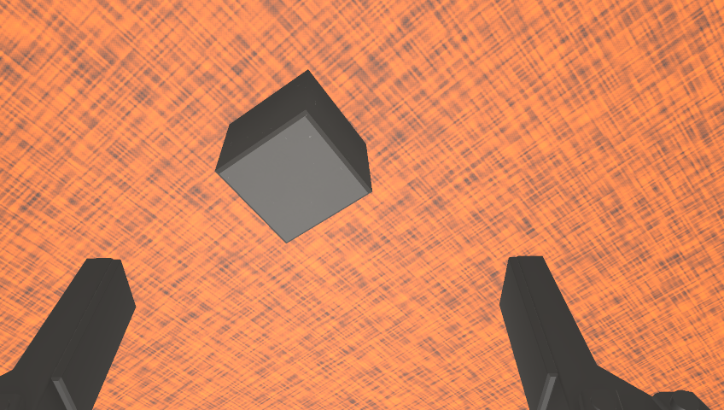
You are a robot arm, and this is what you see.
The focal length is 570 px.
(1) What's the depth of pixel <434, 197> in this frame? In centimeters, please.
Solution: 25.4
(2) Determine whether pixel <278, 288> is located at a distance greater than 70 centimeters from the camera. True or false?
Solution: False.
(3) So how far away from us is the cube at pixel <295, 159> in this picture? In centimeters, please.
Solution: 19.4
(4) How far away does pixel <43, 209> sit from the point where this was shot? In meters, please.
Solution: 0.246
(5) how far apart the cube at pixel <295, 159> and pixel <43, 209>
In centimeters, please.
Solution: 12.7
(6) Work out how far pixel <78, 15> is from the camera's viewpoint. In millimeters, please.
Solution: 202
